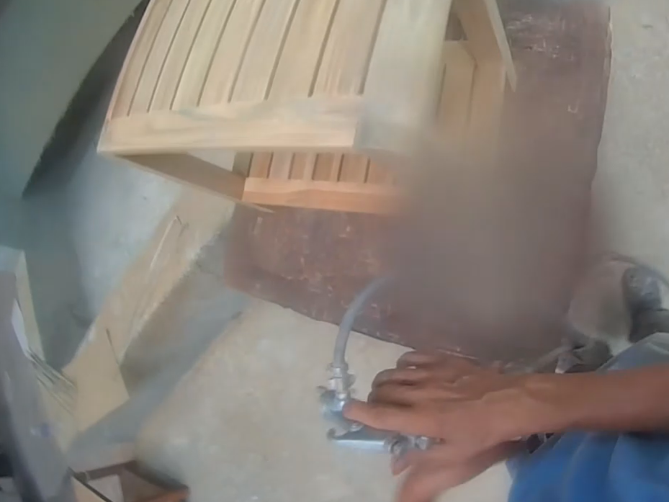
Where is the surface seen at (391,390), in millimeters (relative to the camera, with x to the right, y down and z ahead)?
(44, 121, 371)

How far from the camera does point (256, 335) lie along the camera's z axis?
5.797ft

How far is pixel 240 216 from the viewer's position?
0.99m

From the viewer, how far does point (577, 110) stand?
2.155ft

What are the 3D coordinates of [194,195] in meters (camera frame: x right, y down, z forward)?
(-0.436, -0.159, 1.302)

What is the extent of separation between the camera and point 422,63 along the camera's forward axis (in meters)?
0.34

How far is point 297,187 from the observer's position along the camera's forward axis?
0.76 m

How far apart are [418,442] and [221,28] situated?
0.47 m

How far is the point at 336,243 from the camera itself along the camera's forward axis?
0.87 meters

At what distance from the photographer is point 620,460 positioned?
260mm

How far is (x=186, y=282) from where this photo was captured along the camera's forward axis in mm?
1393

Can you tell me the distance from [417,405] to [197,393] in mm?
1905

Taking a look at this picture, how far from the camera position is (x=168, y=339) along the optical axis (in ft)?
5.33

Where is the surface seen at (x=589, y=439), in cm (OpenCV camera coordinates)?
(22.2, 18.2, 33.3)
